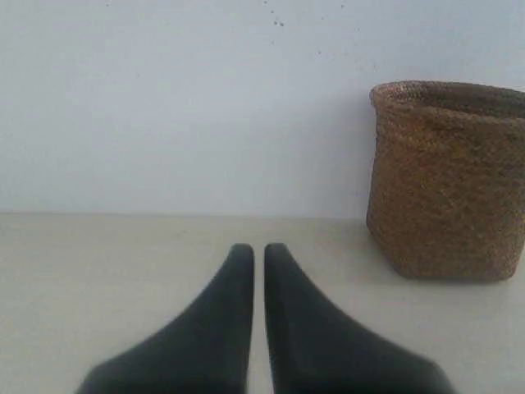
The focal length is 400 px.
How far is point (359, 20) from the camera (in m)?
0.59
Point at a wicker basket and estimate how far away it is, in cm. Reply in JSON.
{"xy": [448, 180], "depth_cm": 47.6}
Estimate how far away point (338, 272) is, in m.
0.56
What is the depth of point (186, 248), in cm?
60.1
